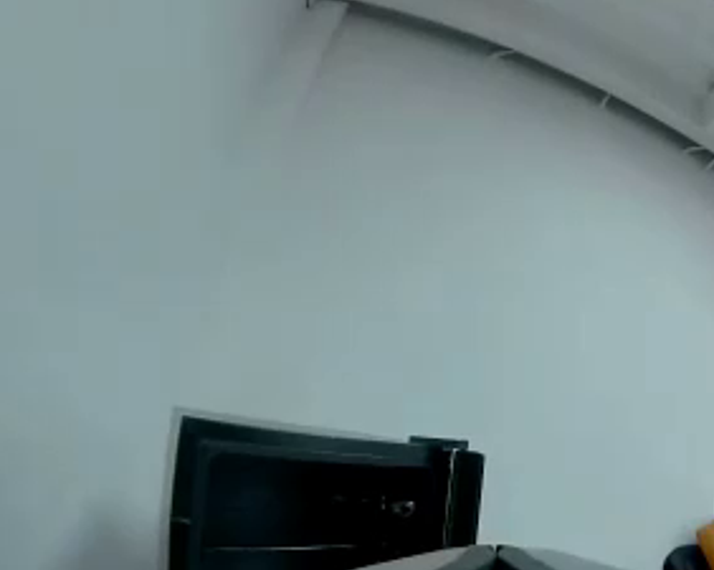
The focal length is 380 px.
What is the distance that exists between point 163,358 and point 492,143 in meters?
1.355

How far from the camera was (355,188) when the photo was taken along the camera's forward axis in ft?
4.492

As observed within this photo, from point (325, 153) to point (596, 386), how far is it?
1287 millimetres

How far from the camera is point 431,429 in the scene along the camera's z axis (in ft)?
3.636

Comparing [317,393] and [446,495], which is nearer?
[446,495]

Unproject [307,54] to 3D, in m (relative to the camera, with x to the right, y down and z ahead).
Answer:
(-0.236, -0.910, 1.511)

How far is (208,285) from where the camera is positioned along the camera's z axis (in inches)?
48.42

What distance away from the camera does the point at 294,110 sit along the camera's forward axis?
1.422m

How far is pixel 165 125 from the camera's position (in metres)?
0.912

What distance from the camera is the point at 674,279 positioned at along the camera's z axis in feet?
4.148

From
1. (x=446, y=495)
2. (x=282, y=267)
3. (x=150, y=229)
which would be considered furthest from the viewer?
(x=282, y=267)

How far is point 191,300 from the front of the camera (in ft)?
3.978

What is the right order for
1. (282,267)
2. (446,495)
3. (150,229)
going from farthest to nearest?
(282,267)
(150,229)
(446,495)

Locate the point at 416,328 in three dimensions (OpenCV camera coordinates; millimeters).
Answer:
(185, 136, 1213)

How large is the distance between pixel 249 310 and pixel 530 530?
1142mm

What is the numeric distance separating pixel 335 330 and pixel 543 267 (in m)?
0.767

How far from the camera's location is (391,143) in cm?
143.5

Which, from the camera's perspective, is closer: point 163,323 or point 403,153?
point 163,323

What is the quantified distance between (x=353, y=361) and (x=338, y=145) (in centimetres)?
77.3

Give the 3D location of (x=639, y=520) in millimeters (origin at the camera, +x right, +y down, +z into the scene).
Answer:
(980, 859, 955)

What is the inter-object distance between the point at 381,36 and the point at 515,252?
3.734 ft

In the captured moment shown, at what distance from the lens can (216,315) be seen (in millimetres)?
1206

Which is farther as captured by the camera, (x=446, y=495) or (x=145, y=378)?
(x=145, y=378)
